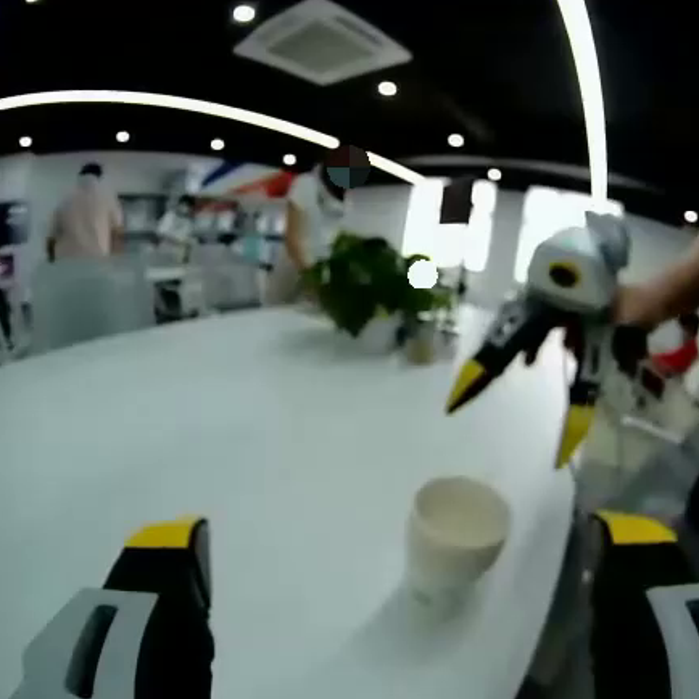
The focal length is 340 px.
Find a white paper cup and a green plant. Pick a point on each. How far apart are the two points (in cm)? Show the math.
White paper cup: at (458, 527), depth ≈ 22.4 cm
Green plant: at (358, 284), depth ≈ 76.8 cm
Difference in the image plane ≈ 33.9 cm
Depth difference = 76.8 − 22.4 = 54.4 cm
Distance = √(difference in the image plane² + depth difference²) = √(33.9² + 54.4²) = 64.1 cm
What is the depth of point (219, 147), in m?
3.767
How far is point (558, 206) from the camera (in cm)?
417.3
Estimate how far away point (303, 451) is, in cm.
45.2
